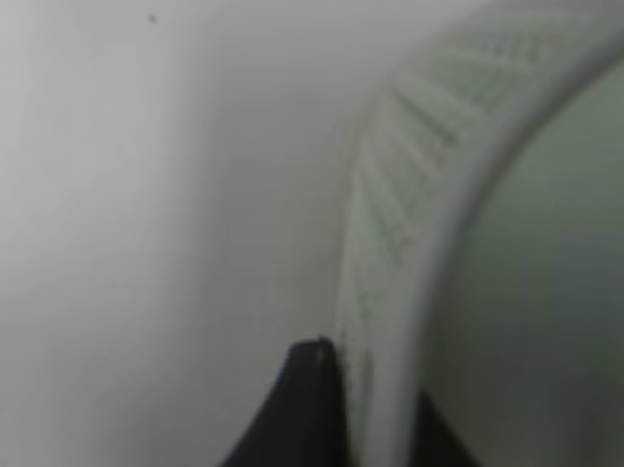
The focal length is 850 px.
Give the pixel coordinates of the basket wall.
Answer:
(415, 209)

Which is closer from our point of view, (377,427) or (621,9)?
(377,427)

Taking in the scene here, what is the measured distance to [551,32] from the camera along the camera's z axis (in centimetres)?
16.5

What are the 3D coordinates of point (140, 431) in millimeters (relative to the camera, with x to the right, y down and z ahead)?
(-34, 39, 173)

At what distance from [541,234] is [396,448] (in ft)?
0.305

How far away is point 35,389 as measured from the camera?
169mm

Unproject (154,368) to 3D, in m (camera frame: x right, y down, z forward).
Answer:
(-0.031, 0.026, 0.171)

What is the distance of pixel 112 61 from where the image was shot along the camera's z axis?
0.157 metres

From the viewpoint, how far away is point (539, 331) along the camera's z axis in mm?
176

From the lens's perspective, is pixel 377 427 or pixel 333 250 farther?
pixel 333 250

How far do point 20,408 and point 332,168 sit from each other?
0.076 m

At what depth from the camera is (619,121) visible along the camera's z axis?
0.552 feet

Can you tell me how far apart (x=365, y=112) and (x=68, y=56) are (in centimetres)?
5.6

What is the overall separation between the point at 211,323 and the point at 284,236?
22 millimetres

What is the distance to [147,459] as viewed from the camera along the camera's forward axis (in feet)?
0.573

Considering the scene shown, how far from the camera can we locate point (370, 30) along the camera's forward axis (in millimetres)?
161

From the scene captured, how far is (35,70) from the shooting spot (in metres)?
0.155
